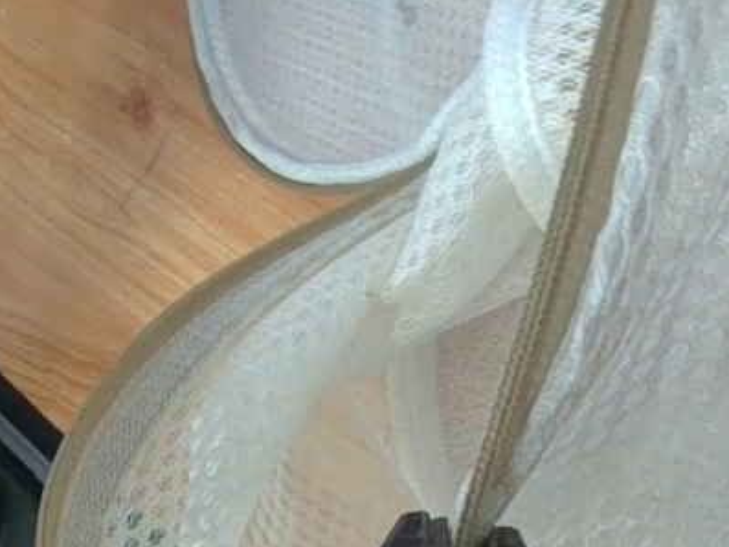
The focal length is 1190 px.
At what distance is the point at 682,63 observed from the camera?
0.139 meters

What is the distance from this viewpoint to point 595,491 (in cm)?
15.2

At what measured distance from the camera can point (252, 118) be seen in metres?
0.348

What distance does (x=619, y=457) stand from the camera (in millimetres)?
152

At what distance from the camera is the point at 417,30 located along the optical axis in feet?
0.997

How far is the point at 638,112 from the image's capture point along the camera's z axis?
0.447 feet

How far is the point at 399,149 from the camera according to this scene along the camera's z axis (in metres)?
0.304
